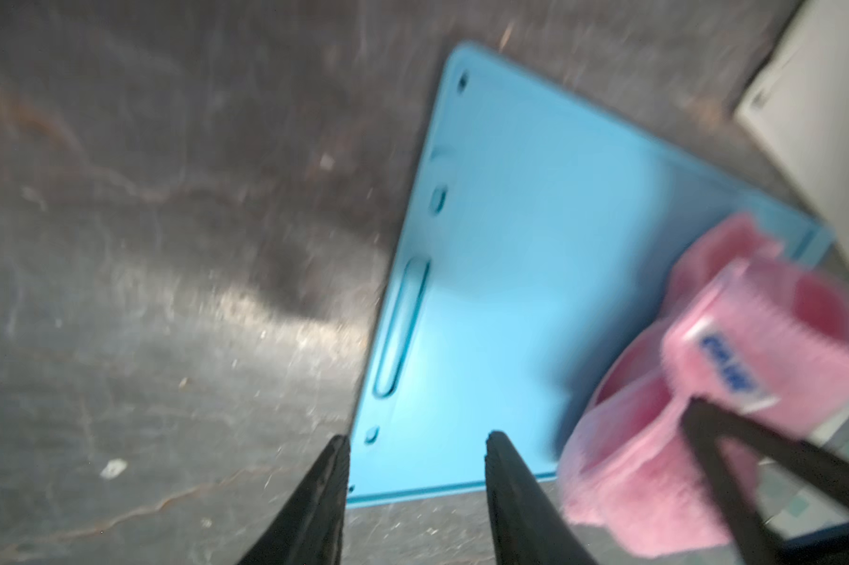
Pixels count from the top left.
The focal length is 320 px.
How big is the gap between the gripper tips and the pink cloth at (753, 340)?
Around 13.0 centimeters
